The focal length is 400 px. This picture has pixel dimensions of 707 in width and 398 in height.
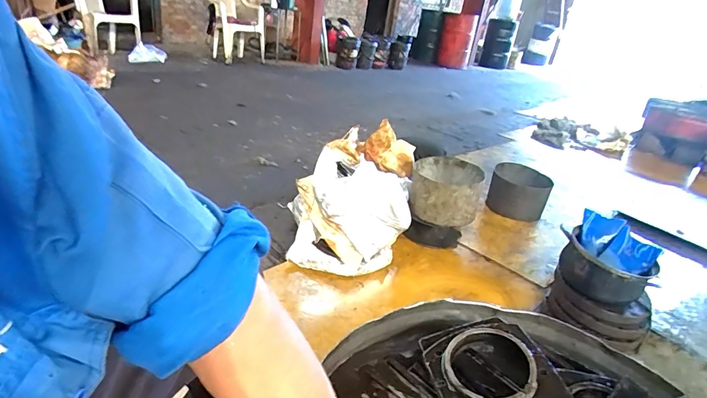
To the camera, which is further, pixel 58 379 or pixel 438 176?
pixel 438 176

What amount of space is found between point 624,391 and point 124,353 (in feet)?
1.887

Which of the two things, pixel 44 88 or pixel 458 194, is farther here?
pixel 458 194

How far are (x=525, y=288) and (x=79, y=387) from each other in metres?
1.454

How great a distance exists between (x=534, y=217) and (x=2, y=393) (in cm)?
195.1

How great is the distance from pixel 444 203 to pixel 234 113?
1.788 metres

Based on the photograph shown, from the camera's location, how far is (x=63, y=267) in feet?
0.723

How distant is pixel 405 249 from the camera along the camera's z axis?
166.2cm

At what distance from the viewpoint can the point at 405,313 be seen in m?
0.674

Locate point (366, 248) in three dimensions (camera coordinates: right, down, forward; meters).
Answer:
(0.047, 0.181, 1.483)

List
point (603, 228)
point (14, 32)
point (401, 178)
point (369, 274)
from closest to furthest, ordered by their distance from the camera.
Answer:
point (14, 32) → point (603, 228) → point (369, 274) → point (401, 178)

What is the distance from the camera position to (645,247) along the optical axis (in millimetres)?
1116

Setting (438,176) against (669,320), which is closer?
(669,320)

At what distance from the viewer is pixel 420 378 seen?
0.602 metres

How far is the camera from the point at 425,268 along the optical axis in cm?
151.1

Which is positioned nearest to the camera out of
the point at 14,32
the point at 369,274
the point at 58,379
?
the point at 14,32

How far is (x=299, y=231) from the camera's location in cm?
151.3

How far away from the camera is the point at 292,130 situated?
2.763 meters

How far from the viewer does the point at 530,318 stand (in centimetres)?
69.1

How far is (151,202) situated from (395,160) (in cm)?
154.6

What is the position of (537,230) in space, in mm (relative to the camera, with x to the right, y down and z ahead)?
(819, 142, 1801)

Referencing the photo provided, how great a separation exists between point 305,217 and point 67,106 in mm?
1340

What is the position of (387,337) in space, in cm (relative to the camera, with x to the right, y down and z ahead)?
(5.6, 23.1, 67.4)
